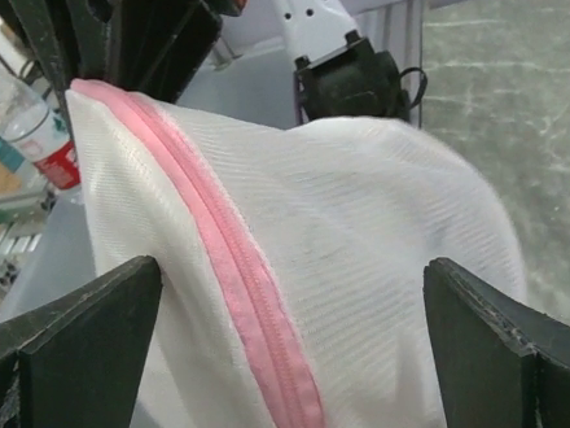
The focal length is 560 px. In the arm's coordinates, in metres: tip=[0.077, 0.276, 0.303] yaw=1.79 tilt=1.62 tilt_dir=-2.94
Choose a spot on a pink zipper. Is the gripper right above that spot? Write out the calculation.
Pink zipper: pixel (262, 323)
Where the gripper would land: (290, 271)
Gap right in the picture ≈ -0.003 m
Gap up in the picture ≈ -0.020 m
Picture right, in the arm's axes = (cos(yaw), sin(yaw)) = (cos(1.79), sin(1.79)) = (-0.217, 0.976)
Picture up, in the arm's axes = (-sin(yaw), cos(yaw)) = (-0.976, -0.217)
Move = gap right * picture right + gap up * picture up = -0.003 * (-0.217, 0.976) + (-0.020) * (-0.976, -0.217) = (0.020, 0.001) m
Target = tip + move = (0.077, 0.276) + (0.020, 0.001) = (0.097, 0.277) m
Distance to move = sqrt(0.020^2 + 0.001^2) = 0.02002 m
Lined up (within 0.02 m)? 0.02002 >= 0.02, so no
